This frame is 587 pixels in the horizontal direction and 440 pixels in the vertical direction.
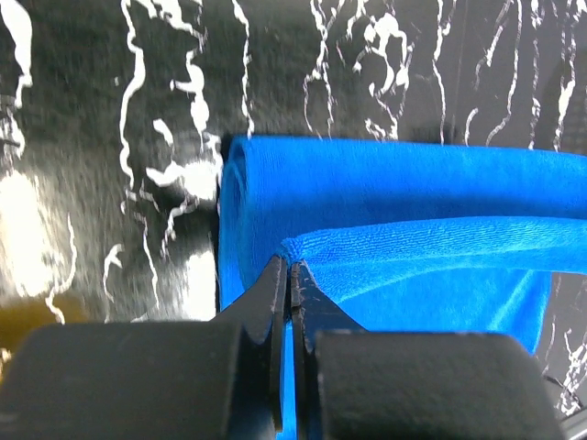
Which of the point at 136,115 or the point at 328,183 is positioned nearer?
the point at 136,115

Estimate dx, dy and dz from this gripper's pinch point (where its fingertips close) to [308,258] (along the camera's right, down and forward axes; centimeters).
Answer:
(0.8, -0.5, -0.2)

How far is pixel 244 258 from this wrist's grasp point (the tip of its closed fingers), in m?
0.035

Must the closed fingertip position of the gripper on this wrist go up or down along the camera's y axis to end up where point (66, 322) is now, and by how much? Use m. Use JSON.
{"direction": "down", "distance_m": 0.028}

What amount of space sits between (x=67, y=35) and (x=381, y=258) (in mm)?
166

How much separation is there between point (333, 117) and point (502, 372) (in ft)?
0.626

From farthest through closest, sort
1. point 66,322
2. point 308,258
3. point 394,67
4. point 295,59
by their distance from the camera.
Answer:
point 394,67 > point 295,59 > point 66,322 > point 308,258

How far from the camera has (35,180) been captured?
0.500 feet

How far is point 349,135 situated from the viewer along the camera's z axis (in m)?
0.214

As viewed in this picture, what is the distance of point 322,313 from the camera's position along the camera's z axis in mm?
88

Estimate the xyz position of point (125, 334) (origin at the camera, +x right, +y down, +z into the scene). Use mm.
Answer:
(-16, 11, 34)

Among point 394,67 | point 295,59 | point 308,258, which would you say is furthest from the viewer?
point 394,67

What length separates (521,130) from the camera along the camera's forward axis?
0.280m

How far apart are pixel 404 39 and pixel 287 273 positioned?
17.3 centimetres

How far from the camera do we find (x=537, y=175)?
0.245m

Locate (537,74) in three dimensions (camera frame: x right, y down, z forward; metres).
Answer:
(0.189, -0.116, 0.275)

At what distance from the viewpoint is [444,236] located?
0.180 meters

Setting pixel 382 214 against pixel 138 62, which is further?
pixel 382 214

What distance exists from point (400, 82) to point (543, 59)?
14.2cm

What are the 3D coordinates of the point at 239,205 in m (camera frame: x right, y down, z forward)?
(-0.027, -0.009, 0.179)

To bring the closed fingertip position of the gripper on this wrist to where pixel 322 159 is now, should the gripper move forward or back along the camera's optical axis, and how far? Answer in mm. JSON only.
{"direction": "forward", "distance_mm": 39}

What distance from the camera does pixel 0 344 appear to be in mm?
160

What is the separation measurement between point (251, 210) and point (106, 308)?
0.287 feet

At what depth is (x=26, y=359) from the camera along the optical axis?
0.105 ft

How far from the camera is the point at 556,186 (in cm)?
25.1

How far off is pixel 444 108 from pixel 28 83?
0.233 meters

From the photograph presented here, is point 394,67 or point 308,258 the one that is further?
point 394,67
